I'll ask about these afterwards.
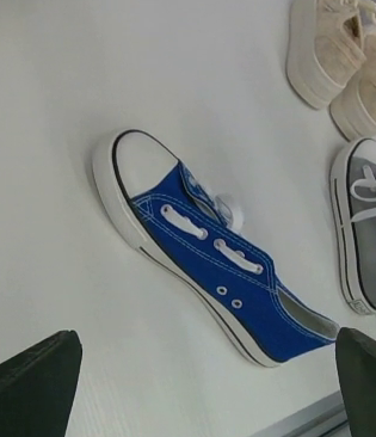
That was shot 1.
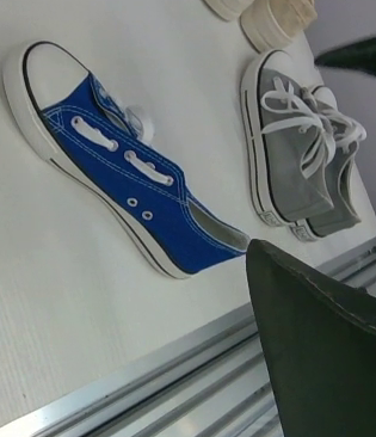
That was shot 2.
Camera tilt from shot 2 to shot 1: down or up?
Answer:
up
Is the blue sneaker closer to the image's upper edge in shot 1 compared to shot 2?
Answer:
no
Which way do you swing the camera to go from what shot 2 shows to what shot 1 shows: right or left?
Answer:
left
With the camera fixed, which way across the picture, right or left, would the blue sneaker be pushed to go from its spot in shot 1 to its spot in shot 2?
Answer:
left
